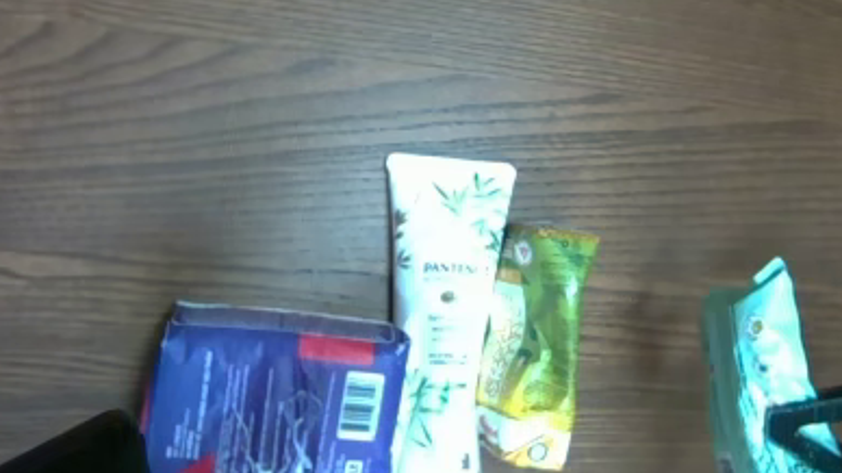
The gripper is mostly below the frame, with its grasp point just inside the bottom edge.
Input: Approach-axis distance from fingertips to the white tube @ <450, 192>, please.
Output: 30.2 cm
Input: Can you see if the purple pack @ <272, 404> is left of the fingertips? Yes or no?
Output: Yes
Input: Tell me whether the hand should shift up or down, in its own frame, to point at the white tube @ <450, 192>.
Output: Down
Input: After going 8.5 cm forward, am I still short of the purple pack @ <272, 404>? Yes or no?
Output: Yes
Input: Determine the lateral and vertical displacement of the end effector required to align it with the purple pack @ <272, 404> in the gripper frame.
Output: Left by 11.1 cm, then down by 16.2 cm
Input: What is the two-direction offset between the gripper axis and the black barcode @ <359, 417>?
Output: Left by 7.2 cm, then down by 17.7 cm
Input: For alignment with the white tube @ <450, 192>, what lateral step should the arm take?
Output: Left by 3.2 cm
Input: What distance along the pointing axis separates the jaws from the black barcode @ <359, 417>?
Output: 19.5 cm
